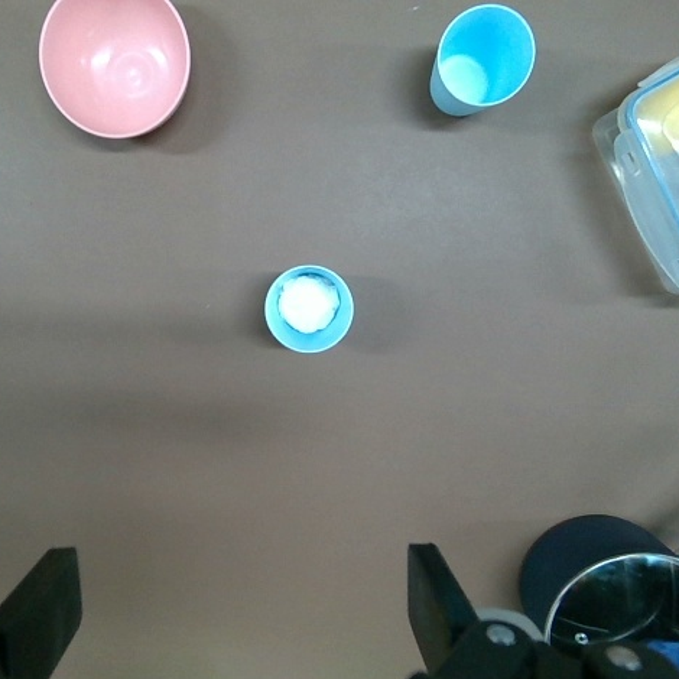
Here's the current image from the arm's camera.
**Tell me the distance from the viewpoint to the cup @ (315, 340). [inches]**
21.1in

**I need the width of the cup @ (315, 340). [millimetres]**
81mm

